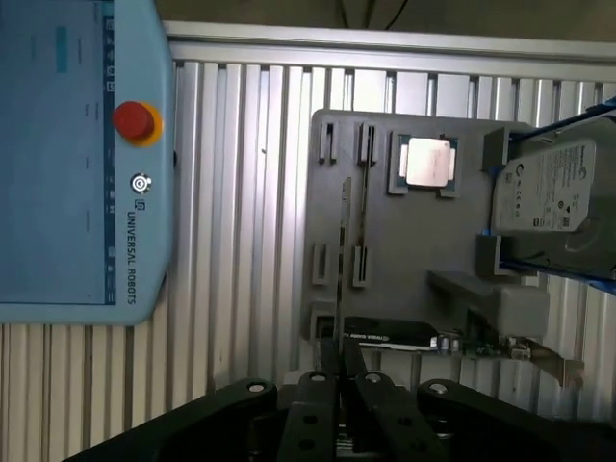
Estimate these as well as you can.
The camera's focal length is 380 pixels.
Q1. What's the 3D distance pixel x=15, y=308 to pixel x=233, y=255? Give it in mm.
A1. 192 millimeters

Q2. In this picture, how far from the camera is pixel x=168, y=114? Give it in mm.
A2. Roughly 319 millimeters from the viewpoint.

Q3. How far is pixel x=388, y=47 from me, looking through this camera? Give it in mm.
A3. 358 millimeters or so.

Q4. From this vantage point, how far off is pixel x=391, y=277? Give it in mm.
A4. Close to 356 millimeters.

